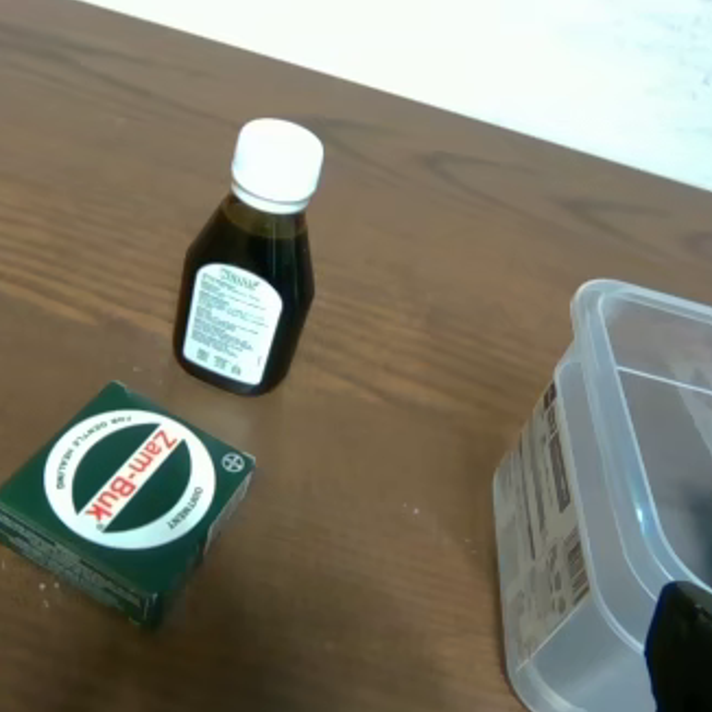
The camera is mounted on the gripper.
Looking at the dark green Bayer box, how wide is it?
around 0.06 metres

Does the white cap measure less than 0.06 metres from side to side?
yes

